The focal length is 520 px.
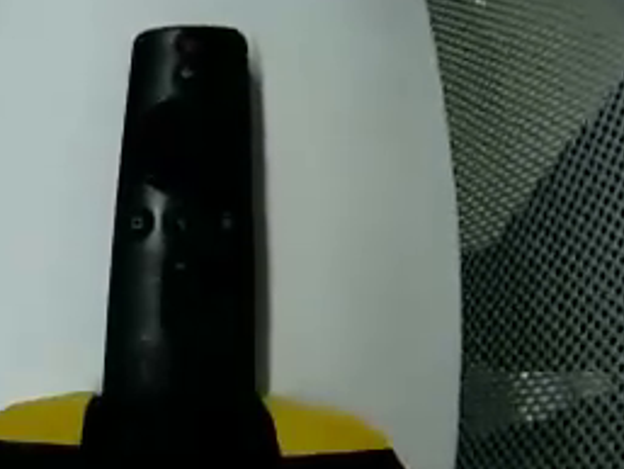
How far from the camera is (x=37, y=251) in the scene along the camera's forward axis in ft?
0.435

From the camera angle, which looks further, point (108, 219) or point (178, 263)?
point (108, 219)

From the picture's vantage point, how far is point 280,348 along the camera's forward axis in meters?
0.140

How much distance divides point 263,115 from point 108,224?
0.196 ft

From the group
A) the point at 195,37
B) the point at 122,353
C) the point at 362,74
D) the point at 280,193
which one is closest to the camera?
the point at 122,353

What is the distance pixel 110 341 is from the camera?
115 millimetres

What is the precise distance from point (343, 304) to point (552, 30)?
12.7 centimetres

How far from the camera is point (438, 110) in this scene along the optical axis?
0.575 feet

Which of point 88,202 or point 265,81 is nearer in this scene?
point 88,202

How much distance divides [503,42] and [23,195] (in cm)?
18.4

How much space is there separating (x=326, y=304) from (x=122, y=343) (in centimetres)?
5.8

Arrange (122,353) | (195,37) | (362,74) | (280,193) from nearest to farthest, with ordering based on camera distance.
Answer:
(122,353), (195,37), (280,193), (362,74)

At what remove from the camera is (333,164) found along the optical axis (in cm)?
16.0

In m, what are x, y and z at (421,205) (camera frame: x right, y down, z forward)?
(0.035, -0.008, 0.162)

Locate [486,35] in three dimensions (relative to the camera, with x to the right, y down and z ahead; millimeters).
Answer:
(75, -77, 192)

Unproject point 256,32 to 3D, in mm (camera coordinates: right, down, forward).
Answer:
(-18, -71, 171)

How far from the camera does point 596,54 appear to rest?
0.517 ft

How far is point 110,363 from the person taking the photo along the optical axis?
112 millimetres

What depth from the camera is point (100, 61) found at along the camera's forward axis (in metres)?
0.155

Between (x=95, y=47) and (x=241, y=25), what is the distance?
0.053m

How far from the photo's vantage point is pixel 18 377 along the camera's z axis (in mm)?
121

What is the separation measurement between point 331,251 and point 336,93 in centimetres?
5.5

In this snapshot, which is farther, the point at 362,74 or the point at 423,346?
the point at 362,74
